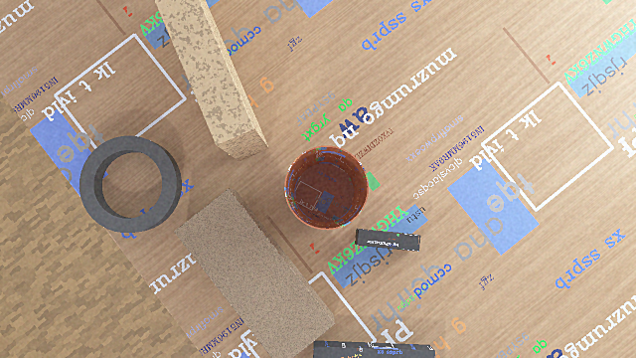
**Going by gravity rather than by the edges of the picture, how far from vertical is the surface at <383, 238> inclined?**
About 90 degrees

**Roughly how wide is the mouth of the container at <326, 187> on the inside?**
About 7.5 centimeters

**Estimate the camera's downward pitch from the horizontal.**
About 86 degrees

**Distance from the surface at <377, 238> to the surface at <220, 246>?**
About 16.9 centimeters

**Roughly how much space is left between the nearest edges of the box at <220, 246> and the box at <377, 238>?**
About 6.9 centimeters

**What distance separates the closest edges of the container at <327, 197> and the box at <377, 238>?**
About 1.8 centimeters

